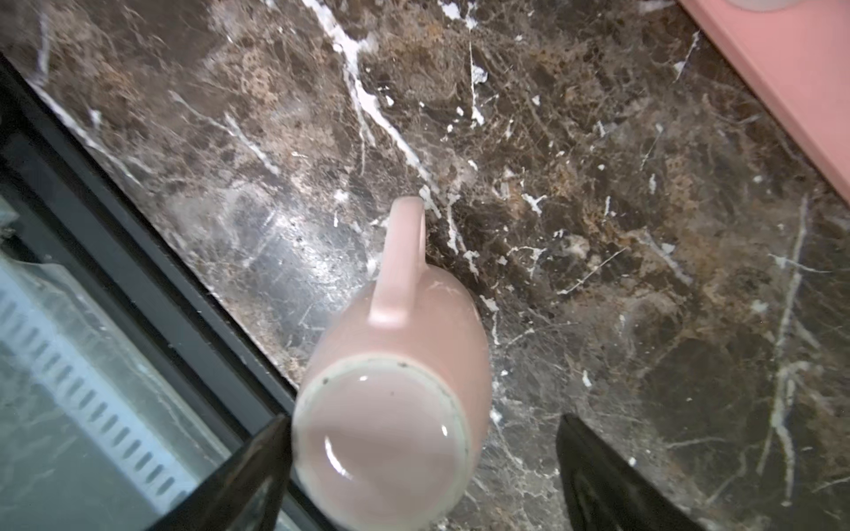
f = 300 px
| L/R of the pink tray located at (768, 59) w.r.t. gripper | right |
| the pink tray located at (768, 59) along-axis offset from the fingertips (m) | 0.12 |
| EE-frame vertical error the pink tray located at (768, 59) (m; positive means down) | -0.11 |
